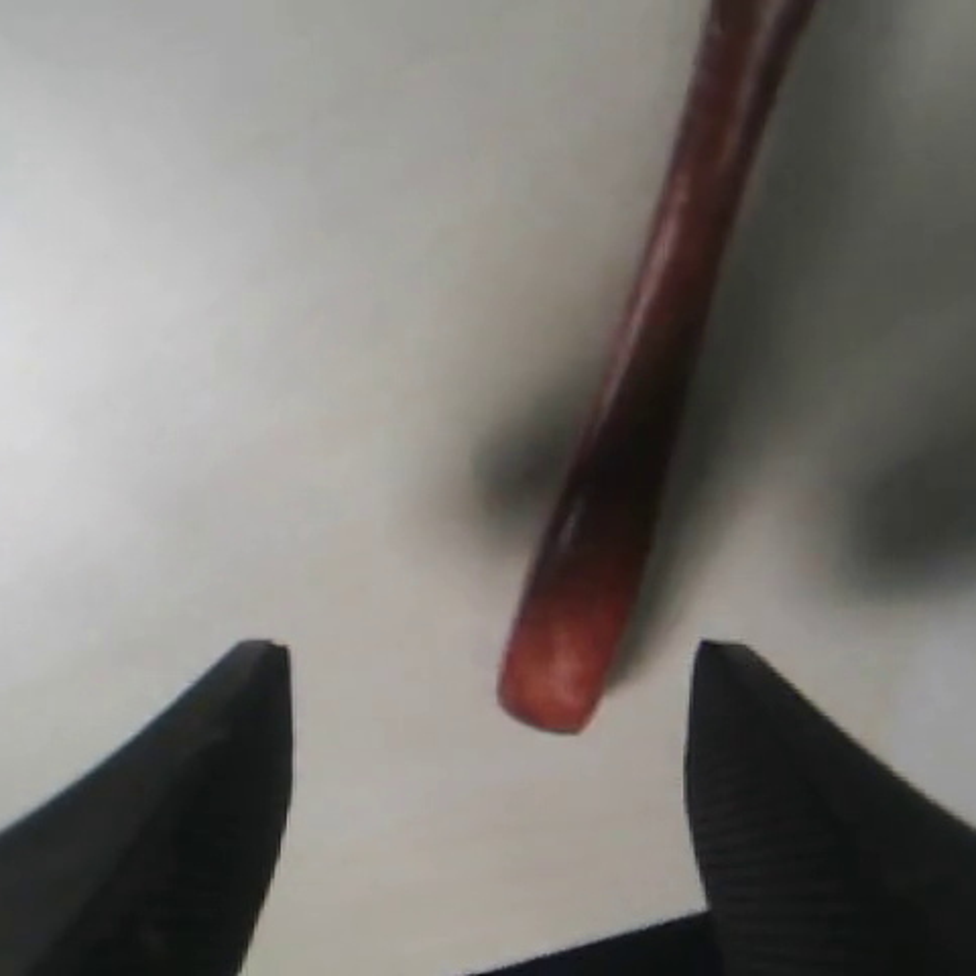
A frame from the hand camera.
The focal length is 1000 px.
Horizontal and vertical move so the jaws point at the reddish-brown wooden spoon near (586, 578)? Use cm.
1.1 centimeters right / 1.3 centimeters up
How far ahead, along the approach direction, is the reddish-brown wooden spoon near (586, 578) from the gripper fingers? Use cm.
0.9 centimeters
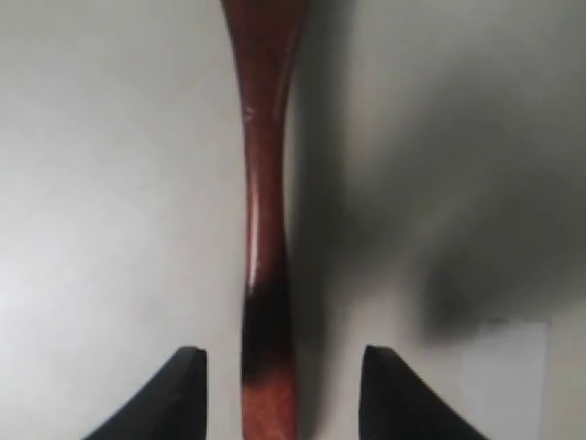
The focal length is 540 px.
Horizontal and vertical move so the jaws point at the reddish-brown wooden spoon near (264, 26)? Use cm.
0.4 centimeters left / 7.4 centimeters up
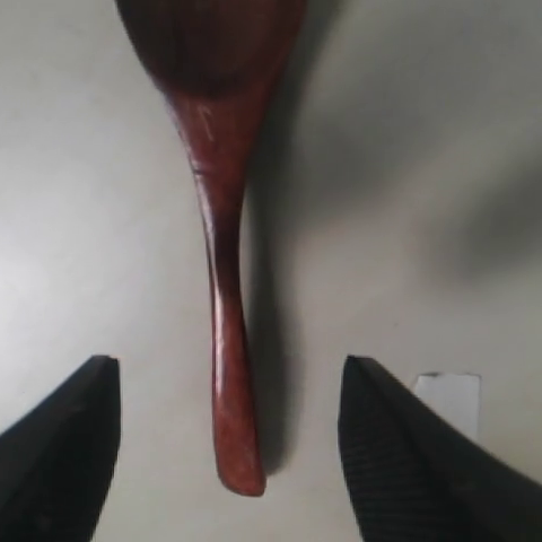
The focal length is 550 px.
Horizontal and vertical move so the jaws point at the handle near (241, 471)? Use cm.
0.2 centimeters right / 4.9 centimeters down
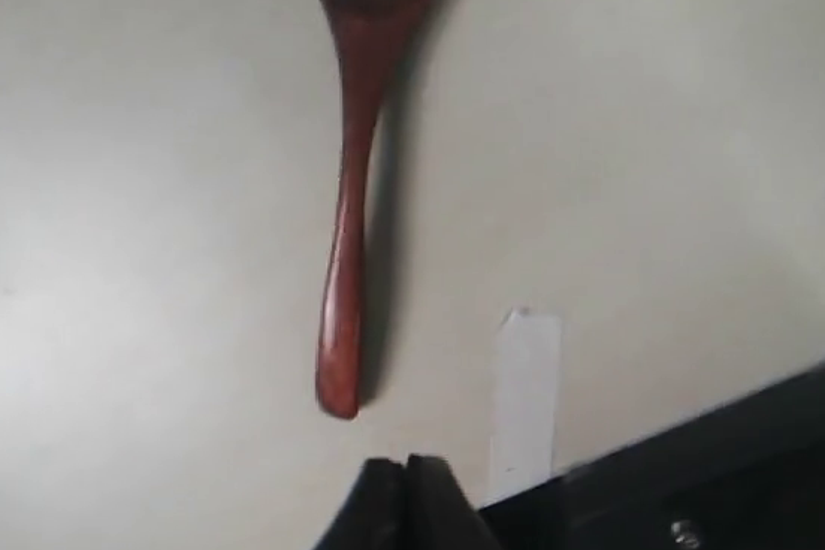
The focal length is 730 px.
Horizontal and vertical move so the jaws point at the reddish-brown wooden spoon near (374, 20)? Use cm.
0.8 centimeters left / 7.6 centimeters up
